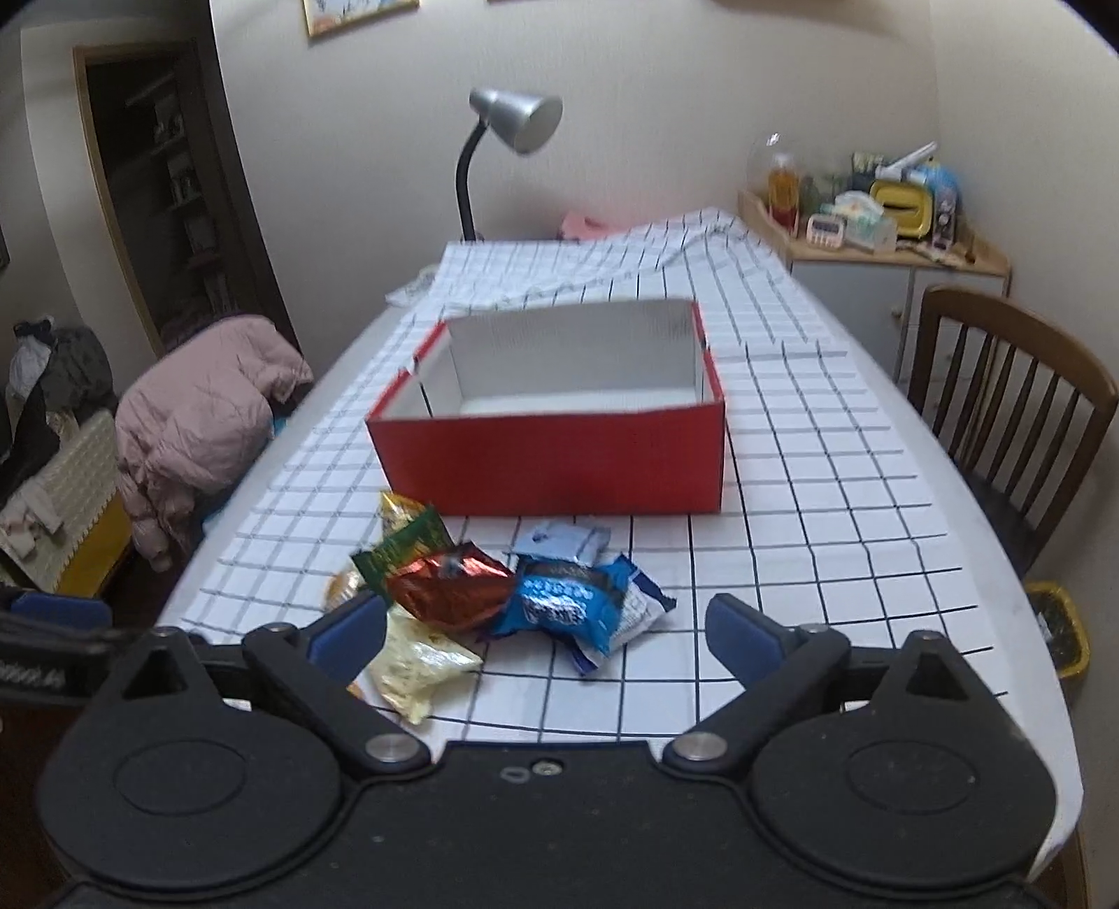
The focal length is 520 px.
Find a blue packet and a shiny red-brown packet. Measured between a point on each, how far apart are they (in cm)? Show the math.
Blue packet: at (574, 602), depth ≈ 30.7 cm
Shiny red-brown packet: at (448, 584), depth ≈ 30.9 cm
Difference in the image plane ≈ 7.7 cm
Depth difference = 30.9 - 30.7 = 0.2 cm
Distance = √(difference in the image plane² + depth difference²) = √(7.7² + 0.2²) = 7.7 cm
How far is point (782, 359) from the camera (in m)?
0.590
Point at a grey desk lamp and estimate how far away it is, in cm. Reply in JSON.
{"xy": [518, 119], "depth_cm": 77.4}
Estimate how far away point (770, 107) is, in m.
0.914
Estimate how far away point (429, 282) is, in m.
1.044
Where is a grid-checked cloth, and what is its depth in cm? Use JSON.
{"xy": [805, 490], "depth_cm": 41.5}
